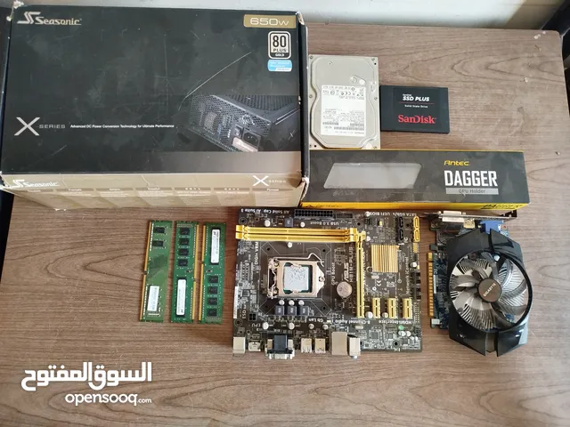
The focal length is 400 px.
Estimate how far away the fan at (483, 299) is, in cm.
51.2
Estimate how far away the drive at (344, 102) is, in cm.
56.4
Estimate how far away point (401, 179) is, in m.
0.525
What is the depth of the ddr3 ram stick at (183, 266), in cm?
52.7
